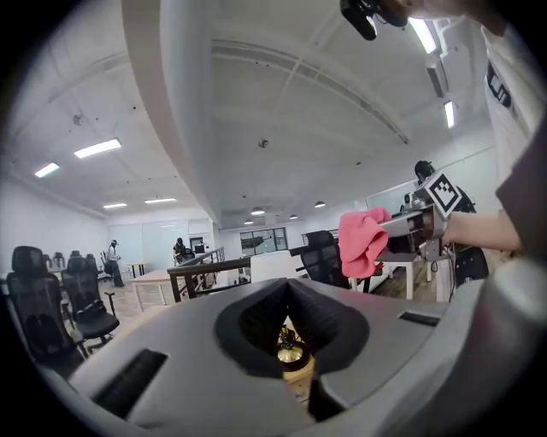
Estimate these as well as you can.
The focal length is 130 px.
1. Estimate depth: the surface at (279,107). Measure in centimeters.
203.1
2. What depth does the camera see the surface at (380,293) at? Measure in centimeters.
146.5
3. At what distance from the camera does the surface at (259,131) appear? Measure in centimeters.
256.6
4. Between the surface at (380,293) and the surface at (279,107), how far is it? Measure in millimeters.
3628
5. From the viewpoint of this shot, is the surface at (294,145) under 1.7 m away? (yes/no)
no
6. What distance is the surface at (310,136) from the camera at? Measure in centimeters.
293.0
